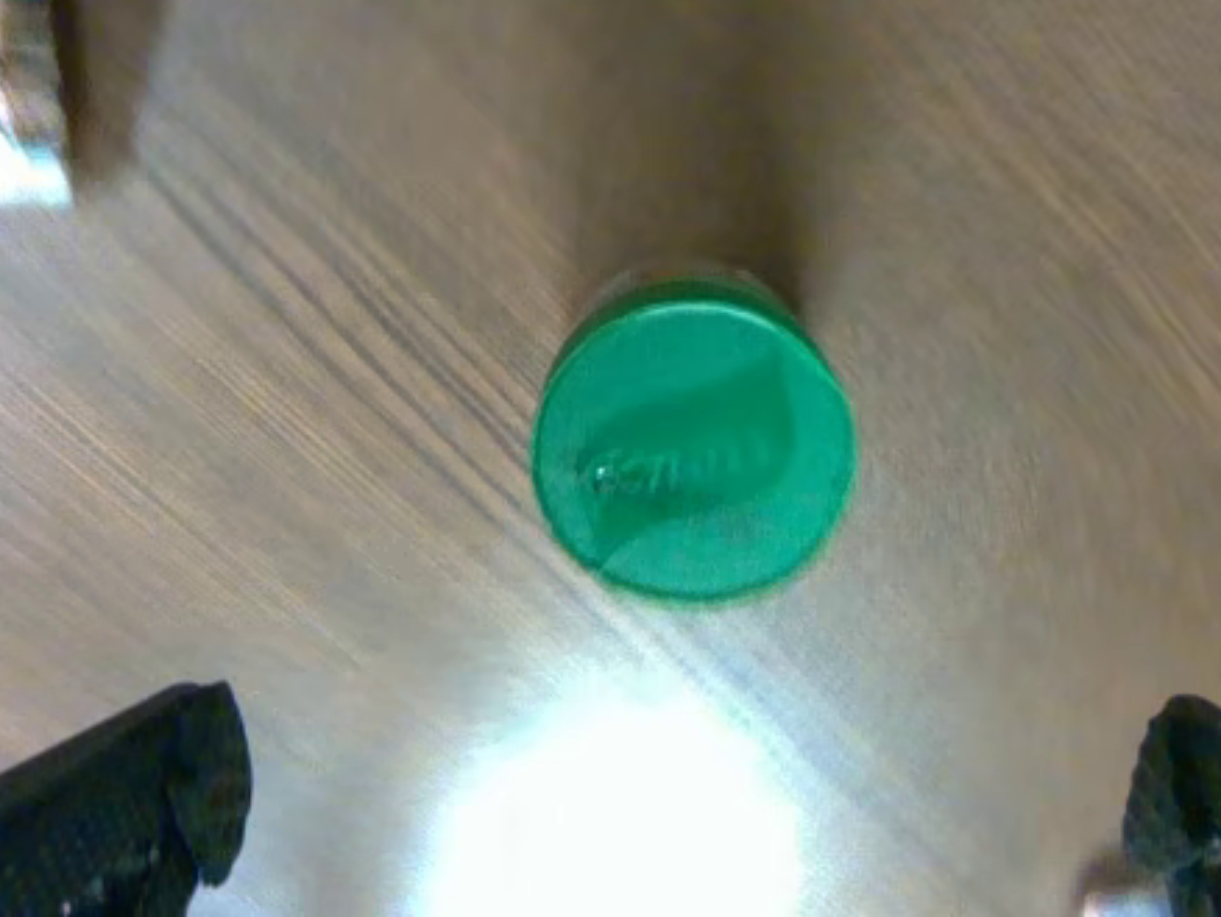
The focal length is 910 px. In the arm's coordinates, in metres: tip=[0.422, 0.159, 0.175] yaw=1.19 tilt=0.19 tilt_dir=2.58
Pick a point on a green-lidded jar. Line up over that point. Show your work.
Green-lidded jar: at (692, 425)
Where the gripper would land: (661, 477)
Error right in the image: about 0.006 m
Error up in the image: about 0.011 m
Image right, in the arm's axes = (cos(yaw), sin(yaw)) = (cos(1.19), sin(1.19)) = (0.372, 0.928)
Image up, in the arm's axes = (-sin(yaw), cos(yaw)) = (-0.928, 0.372)
Move = error right * image right + error up * image up = 0.006 * (0.372, 0.928) + 0.011 * (-0.928, 0.372) = (-0.008, 0.010) m
Goal = tip + move = (0.422, 0.159) + (-0.008, 0.010) = (0.414, 0.169) m
Distance to move = sqrt((-0.008)^2 + 0.010^2) = 0.013 m
Lined up already (within 0.02 m)? 0.013 < 0.02, so yes
